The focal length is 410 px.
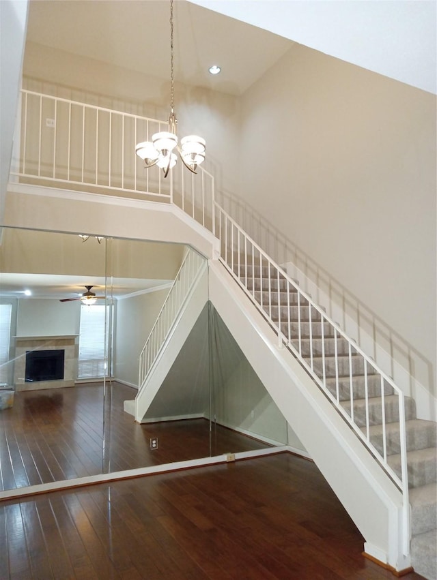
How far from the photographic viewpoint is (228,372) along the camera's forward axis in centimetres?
501

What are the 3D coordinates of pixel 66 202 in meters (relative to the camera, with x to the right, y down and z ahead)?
(-1.49, -0.86, 4.02)

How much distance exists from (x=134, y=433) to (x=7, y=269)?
2.14 meters

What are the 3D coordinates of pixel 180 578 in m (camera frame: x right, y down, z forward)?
(-0.23, 1.76, 2.49)

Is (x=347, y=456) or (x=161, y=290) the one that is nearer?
(x=347, y=456)

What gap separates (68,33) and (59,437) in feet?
16.1

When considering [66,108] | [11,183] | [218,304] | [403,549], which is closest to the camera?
[403,549]

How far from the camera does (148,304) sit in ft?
15.1

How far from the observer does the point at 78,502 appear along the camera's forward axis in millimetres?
3600

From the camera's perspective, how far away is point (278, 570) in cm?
259

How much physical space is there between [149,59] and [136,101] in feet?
1.91

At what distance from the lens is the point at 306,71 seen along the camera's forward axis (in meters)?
5.17

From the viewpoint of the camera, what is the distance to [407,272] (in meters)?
3.74

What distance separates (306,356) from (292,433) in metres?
1.70

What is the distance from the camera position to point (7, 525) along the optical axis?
3.17m

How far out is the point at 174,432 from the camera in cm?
478

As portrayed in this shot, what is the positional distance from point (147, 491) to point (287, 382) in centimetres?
175

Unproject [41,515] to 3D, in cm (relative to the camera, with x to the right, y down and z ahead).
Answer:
(-144, 184, 334)

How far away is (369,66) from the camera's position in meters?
1.88

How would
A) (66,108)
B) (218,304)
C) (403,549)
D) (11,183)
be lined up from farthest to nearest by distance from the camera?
1. (66,108)
2. (218,304)
3. (11,183)
4. (403,549)

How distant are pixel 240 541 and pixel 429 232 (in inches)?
115

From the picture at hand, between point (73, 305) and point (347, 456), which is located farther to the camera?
point (73, 305)

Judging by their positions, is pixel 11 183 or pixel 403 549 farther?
pixel 11 183
